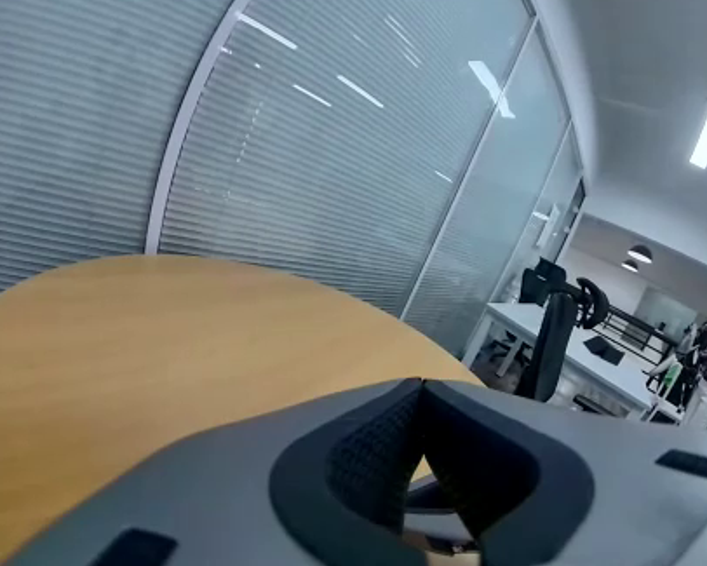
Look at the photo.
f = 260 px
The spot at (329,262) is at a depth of 0.995 meters.
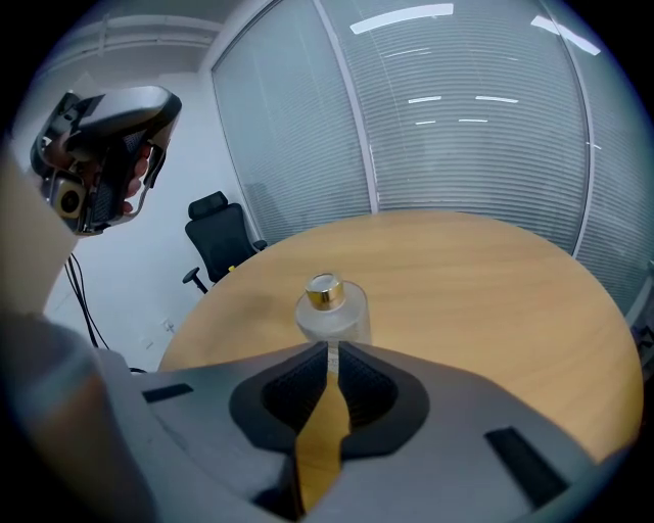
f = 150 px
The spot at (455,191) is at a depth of 0.515 meters.
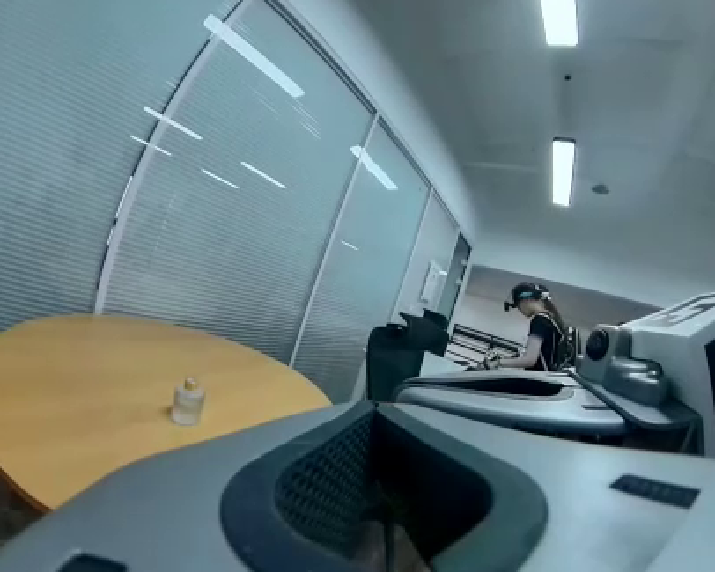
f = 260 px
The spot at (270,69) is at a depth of 1.048 meters.
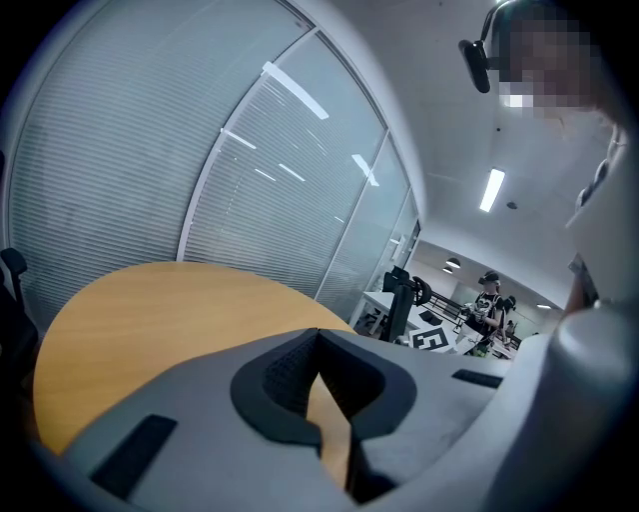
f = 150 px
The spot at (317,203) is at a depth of 1.008 meters.
